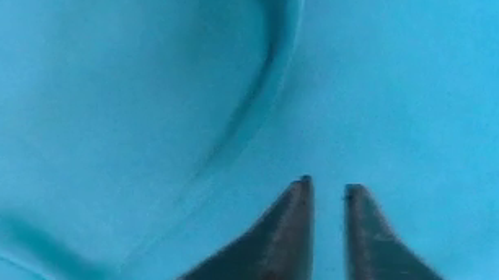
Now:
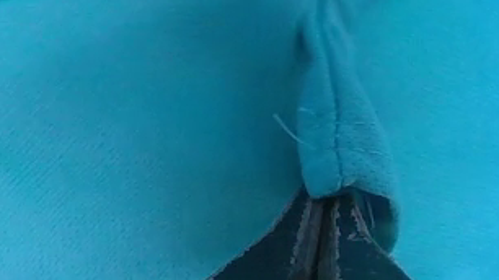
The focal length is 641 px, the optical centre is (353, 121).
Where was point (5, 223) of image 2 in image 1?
[61, 10]
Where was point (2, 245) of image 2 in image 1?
[58, 29]
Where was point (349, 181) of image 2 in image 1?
moved
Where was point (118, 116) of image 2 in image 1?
out of view
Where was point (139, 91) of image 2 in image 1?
out of view
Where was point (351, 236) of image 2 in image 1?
on the gripper
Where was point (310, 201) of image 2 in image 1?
on the gripper
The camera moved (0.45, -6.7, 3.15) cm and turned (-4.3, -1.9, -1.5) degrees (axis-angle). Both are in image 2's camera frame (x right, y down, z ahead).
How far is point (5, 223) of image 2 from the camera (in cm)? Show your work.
In image 1: (61, 10)
Lens distortion: small
Corrected for the turn = (61, 10) rotated by (4.3, 1.9, 1.5) degrees = (85, -46)
Shift in y = -46 - 223 = -269 px
Pixels from centre = -46 - 121 = -167 px
Depth = (focal length * move down - pixels from centre * move ahead) / shift = (641 * (-6.7) - (-167) * 3.15) / (-269) = (-4294.7 - (-526.05)) / (-269) = -3768.65 / (-269) = 14.0 cm
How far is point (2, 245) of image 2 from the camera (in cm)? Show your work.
In image 1: (58, 29)
Lens distortion: small
Corrected for the turn = (58, 29) rotated by (4.3, 1.9, 1.5) degrees = (83, -26)
Shift in y = -26 - 245 = -271 px
Pixels from centre = -26 - 121 = -147 px
Depth = (focal length * move down - pixels from centre * move ahead) / shift = (641 * (-6.7) - (-147) * 3.15) / (-271) = (-4294.7 - (-463.05)) / (-271) = -3831.65 / (-271) = 14.1 cm
